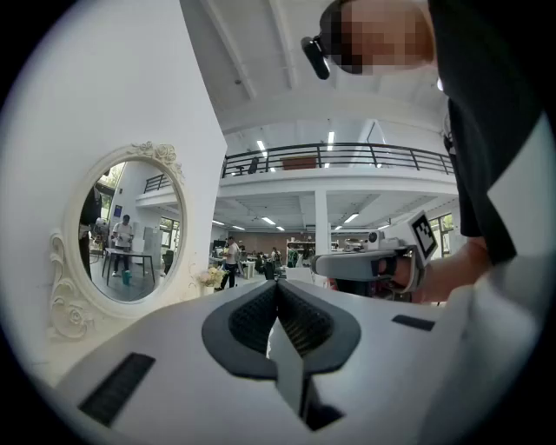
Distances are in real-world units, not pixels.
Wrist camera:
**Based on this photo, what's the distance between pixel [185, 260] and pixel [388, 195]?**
Estimated: 3.60 m.

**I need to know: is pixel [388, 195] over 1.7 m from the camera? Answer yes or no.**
yes

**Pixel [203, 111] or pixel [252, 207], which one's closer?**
Pixel [203, 111] is closer to the camera.

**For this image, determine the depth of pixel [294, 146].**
It's roughly 3.01 m from the lens.

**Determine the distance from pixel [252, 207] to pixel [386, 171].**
Close to 3.53 m.

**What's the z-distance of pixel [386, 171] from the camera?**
I'd say 2.22 m.

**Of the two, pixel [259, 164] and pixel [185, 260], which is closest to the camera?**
The nearer one is pixel [185, 260].

